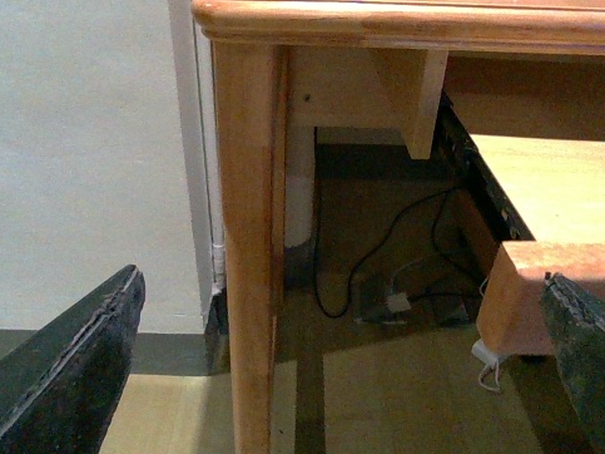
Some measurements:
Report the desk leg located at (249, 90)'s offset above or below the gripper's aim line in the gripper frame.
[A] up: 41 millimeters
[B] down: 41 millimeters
B
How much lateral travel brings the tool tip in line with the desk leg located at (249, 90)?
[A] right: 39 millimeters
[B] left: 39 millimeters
B
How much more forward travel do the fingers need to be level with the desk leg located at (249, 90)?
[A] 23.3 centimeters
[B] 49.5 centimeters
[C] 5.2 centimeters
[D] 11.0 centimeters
A
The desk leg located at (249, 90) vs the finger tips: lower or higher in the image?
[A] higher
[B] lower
A
